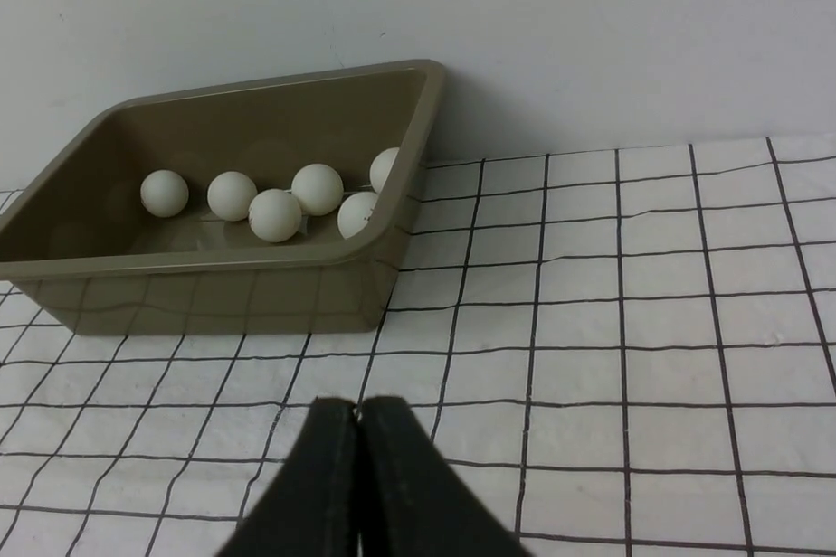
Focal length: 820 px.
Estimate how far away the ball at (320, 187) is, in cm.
61.5
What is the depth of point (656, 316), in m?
0.460
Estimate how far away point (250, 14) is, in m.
0.618
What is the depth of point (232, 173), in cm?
65.1
